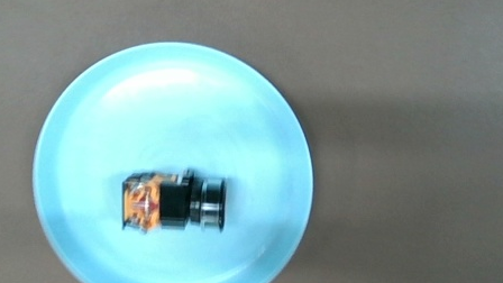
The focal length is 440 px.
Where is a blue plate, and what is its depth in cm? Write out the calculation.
Location: (163, 107)
Edge pixels: (74, 81), (272, 279)
Apparent size = √((272 - 74)² + (279 - 81)²) = 280 px
Real size ≈ 18.5 cm
Depth = focal length · real size / apparent size = 440 · 18.5 / 280 = 29.1 cm
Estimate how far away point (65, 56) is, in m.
0.29
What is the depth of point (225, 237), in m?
0.30
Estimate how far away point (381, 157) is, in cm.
29.2
